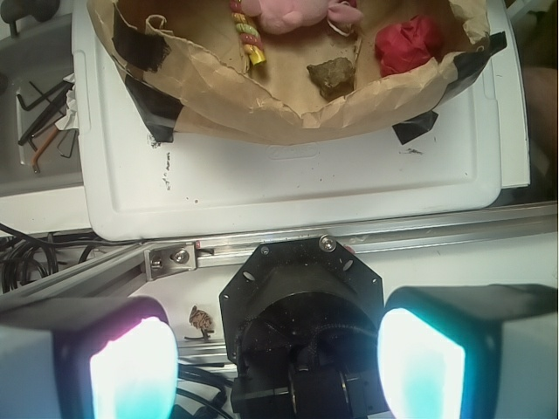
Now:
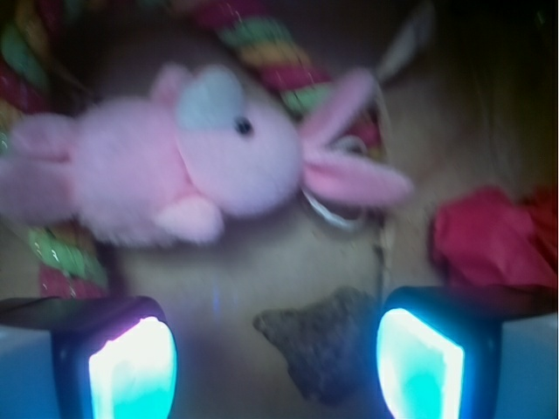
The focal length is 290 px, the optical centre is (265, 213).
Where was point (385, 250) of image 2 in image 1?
[356, 48]
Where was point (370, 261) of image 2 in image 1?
[351, 54]
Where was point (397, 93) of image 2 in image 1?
out of view
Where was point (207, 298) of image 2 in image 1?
[289, 59]
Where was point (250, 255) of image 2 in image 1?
[306, 47]
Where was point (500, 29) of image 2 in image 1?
out of view
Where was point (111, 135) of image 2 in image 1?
out of view
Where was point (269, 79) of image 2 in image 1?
out of view
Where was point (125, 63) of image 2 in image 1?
out of view
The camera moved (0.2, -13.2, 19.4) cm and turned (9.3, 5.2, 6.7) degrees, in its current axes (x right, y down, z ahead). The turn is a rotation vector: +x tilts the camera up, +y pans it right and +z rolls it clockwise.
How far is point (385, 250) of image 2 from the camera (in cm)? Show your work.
Same point in image 1: (356, 48)
Lens distortion: too large to triangulate
Depth by eye ≈ 10.1 cm
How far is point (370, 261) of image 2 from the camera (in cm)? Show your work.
Same point in image 1: (351, 54)
Lens distortion: small
With the camera's turn undone = (351, 54) rotated by (-9.3, -5.2, -6.7) degrees = (303, 106)
Disparity in y = 106 - 261 = -155 px
Pixels from centre = 106 - 213 = -107 px
Depth = (focal length * move down - pixels from centre * move ahead) / disparity = (290 * (-13.2) - (-107) * 19.4) / (-155) = (-3828 - (-2075.8)) / (-155) = -1752.2 / (-155) = 11.3 cm
